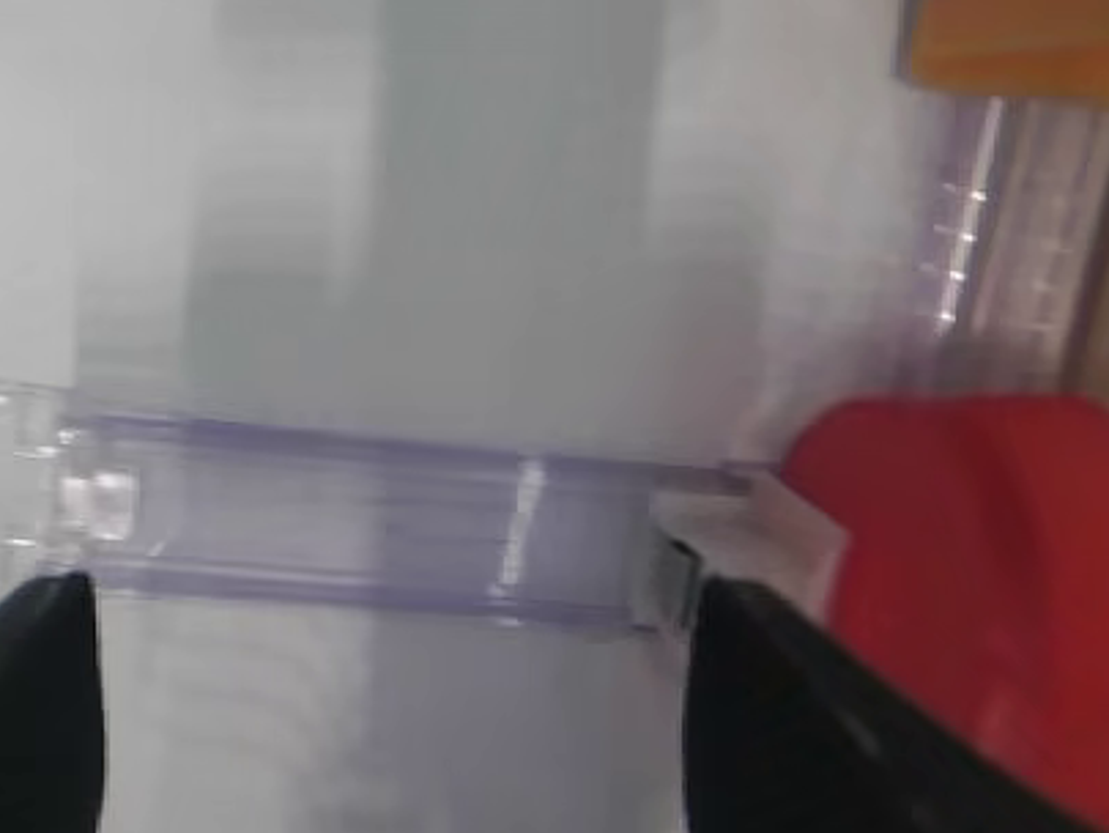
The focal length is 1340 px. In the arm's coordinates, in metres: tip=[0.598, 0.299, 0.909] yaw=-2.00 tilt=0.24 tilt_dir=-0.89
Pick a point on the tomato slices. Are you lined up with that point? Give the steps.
Tomato slices: pixel (1058, 601)
Going straight down, the gripper lands at: (314, 365)
Error right in the picture ~ 0.107 m
Error up in the picture ~ -0.027 m
Picture right, in the arm's axes = (cos(yaw), sin(yaw)) = (cos(-2.00), sin(-2.00)) = (-0.416, -0.909)
Picture up, in the arm's axes = (-sin(yaw), cos(yaw)) = (0.909, -0.416)
Move = error right * picture right + error up * picture up = 0.107 * (-0.416, -0.909) + (-0.027) * (0.909, -0.416) = (-0.069, -0.086) m
New position = tip + move = (0.598, 0.299) + (-0.069, -0.086) = (0.529, 0.213) m
Length of the move = sqrt((-0.069)**2 + (-0.086)**2) = 0.110 m
Lined up (within 0.02 m)? 0.110 >= 0.02, so no
